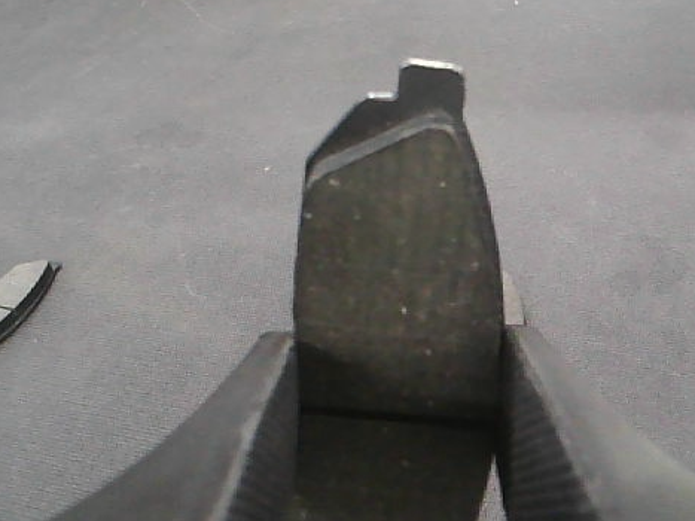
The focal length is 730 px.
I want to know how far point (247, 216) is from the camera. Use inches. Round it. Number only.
23

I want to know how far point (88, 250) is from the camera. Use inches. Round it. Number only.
22

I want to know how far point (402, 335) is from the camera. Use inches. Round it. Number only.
5

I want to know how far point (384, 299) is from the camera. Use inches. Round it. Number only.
5

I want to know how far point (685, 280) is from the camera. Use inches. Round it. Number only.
18

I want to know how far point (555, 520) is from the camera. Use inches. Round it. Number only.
3

